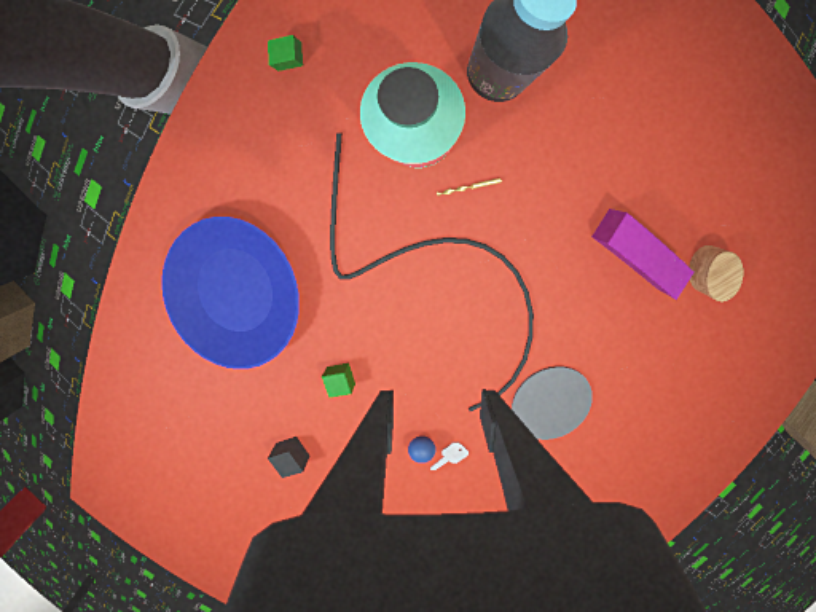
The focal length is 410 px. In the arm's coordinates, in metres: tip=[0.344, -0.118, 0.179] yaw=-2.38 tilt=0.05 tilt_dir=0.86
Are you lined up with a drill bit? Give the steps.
Drill bit: at (472, 185)
Where the gripper would land: (434, 270)
Error right in the image ≈ 0.033 m
Error up in the image ≈ 0.078 m
Image right, in the arm's axes = (cos(yaw), sin(yaw)) = (cos(-2.38), sin(-2.38)) = (-0.724, -0.690)
Image up, in the arm's axes = (-sin(yaw), cos(yaw)) = (0.690, -0.724)
Move = error right · image right + error up · image up = 0.033 · (-0.724, -0.690) + 0.078 · (0.690, -0.724) = (0.030, -0.079) m
Goal = tip + move = (0.344, -0.118) + (0.030, -0.079) = (0.374, -0.197) m
Length of the move = √(0.030² + (-0.079)²) = 0.085 m
Lined up (within 0.02 m)? 0.085 ≥ 0.02, so no
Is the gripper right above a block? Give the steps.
Block: at (643, 252)
Where the gripper would land: (434, 270)
Error right in the image ≈ 0.182 m
Error up in the image ≈ 0.031 m
Image right, in the arm's axes = (cos(yaw), sin(yaw)) = (cos(-2.38), sin(-2.38)) = (-0.724, -0.690)
Image up, in the arm's axes = (-sin(yaw), cos(yaw)) = (0.690, -0.724)
Move = error right · image right + error up · image up = 0.182 · (-0.724, -0.690) + 0.031 · (0.690, -0.724) = (-0.110, -0.148) m
Goal = tip + move = (0.344, -0.118) + (-0.110, -0.148) = (0.234, -0.266) m
Length of the move = √((-0.110)² + (-0.148)²) = 0.184 m
Lined up (within 0.02 m)? 0.184 ≥ 0.02, so no
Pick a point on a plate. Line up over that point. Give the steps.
Plate: at (230, 292)
Where the gripper would land: (434, 270)
Error right in the image ≈ -0.201 m
Error up in the image ≈ -0.021 m
Image right, in the arm's axes = (cos(yaw), sin(yaw)) = (cos(-2.38), sin(-2.38)) = (-0.724, -0.690)
Image up, in the arm's axes = (-sin(yaw), cos(yaw)) = (0.690, -0.724)
Move = error right · image right + error up · image up = -0.201 · (-0.724, -0.690) + (-0.021) · (0.690, -0.724) = (0.131, 0.154) m
Goal = tip + move = (0.344, -0.118) + (0.131, 0.154) = (0.475, 0.036) m
Length of the move = √(0.131² + 0.154²) = 0.202 m
Lined up before moving (within 0.02 m)? 0.202 ≥ 0.02, so no
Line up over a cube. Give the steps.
Cube: at (338, 380)
Where the gripper would land: (434, 270)
Error right in the image ≈ -0.090 m
Error up in the image ≈ -0.101 m
Image right, in the arm's axes = (cos(yaw), sin(yaw)) = (cos(-2.38), sin(-2.38)) = (-0.724, -0.690)
Image up, in the arm's axes = (-sin(yaw), cos(yaw)) = (0.690, -0.724)
Move = error right · image right + error up · image up = -0.090 · (-0.724, -0.690) + (-0.101) · (0.690, -0.724) = (-0.005, 0.135) m
Goal = tip + move = (0.344, -0.118) + (-0.005, 0.135) = (0.339, 0.017) m
Length of the move = √((-0.005)² + 0.135²) = 0.135 m
Lined up before moving (within 0.02 m)? 0.135 ≥ 0.02, so no
